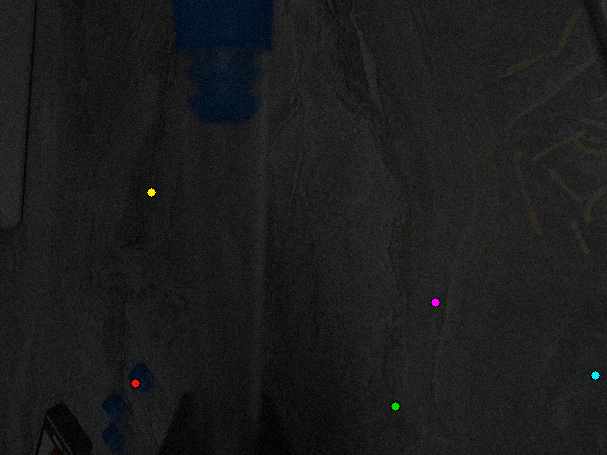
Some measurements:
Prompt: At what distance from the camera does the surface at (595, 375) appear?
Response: 18.1 centimetres

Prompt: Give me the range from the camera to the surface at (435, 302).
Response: 20.5 centimetres

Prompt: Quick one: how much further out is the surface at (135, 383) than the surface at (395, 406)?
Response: 6.6 centimetres

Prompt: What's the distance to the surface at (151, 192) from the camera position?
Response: 29.5 centimetres

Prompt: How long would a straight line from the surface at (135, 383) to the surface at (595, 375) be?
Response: 30.1 centimetres

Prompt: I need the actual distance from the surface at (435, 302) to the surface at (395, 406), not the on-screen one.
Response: 6.2 centimetres

